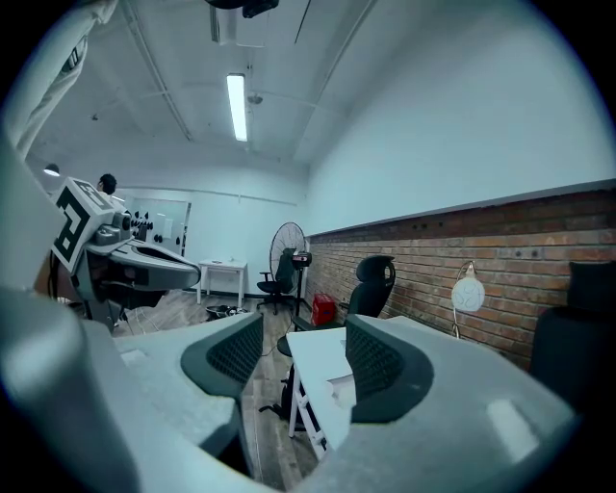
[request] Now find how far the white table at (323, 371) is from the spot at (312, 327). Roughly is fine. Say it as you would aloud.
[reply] Fifty-two centimetres.
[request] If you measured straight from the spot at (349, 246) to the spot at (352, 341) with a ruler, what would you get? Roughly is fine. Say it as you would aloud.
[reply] One hundred sixty-seven centimetres.
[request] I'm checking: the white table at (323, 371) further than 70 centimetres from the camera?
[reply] No.
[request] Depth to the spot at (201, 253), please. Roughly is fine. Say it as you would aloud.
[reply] Two hundred sixty-one centimetres.
